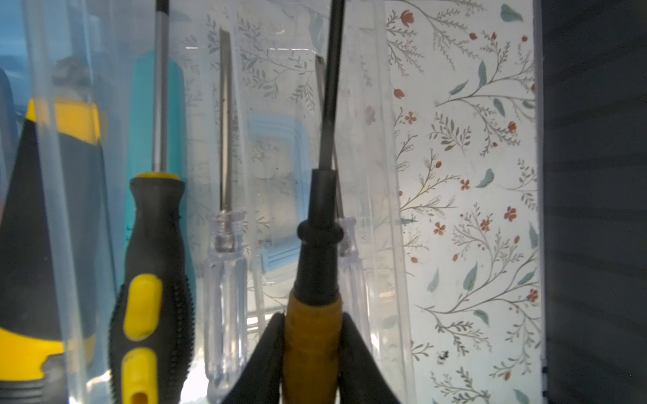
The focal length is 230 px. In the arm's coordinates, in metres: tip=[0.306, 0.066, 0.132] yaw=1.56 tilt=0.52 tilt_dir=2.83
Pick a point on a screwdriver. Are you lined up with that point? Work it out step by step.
Screwdriver: at (151, 324)
Where the gripper would land: (309, 326)
Offset right in the picture ~ -0.055 m
Offset up in the picture ~ 0.009 m
Picture right, in the arm's axes = (cos(yaw), sin(yaw)) = (cos(1.56), sin(1.56)) = (0.011, 1.000)
Picture up, in the arm's axes = (-sin(yaw), cos(yaw)) = (-1.000, 0.011)
Move = offset right * picture right + offset up * picture up = -0.055 * (0.011, 1.000) + 0.009 * (-1.000, 0.011) = (-0.010, -0.055) m
Goal = tip + move = (0.306, 0.066) + (-0.010, -0.055) = (0.296, 0.011) m
Distance to move = sqrt((-0.010)**2 + (-0.055)**2) = 0.056 m
Lined up (within 0.02 m)? 0.056 >= 0.02, so no
